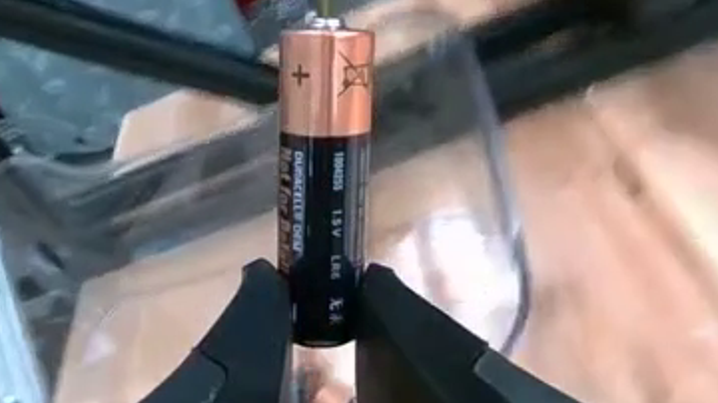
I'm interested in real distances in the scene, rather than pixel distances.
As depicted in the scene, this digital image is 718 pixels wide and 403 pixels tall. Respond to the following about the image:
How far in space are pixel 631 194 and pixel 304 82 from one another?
24.4cm

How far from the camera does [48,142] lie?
6.189ft

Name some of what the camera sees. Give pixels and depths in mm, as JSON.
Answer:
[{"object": "copper-topped battery", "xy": [326, 182], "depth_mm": 95}]

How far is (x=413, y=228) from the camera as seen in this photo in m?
0.331

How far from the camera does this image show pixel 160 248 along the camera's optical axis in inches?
15.31

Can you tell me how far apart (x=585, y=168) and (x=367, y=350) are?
0.830 ft

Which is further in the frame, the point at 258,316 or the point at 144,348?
the point at 144,348

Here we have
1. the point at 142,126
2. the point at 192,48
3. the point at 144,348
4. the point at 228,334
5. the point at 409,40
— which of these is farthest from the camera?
the point at 142,126

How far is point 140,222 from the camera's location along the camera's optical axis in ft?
1.272

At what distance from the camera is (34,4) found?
0.933ft

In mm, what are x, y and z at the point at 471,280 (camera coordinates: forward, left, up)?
(299, -49, -35)

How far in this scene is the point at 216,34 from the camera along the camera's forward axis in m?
1.871

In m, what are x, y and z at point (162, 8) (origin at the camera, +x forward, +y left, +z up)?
(1.778, 0.560, 0.549)

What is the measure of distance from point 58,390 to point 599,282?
0.277 meters

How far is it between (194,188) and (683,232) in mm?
247

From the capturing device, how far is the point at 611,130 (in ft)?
1.084

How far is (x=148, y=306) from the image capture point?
360mm

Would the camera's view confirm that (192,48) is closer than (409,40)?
Yes
